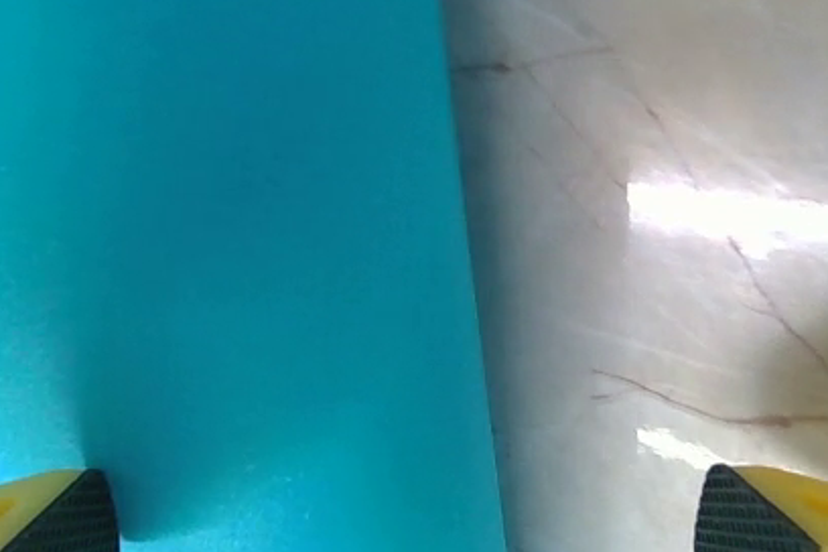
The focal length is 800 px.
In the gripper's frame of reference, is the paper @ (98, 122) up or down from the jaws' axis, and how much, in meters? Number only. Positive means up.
0.045
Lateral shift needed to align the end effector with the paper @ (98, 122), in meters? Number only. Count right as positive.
-0.031
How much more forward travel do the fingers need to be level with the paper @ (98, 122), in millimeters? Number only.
7
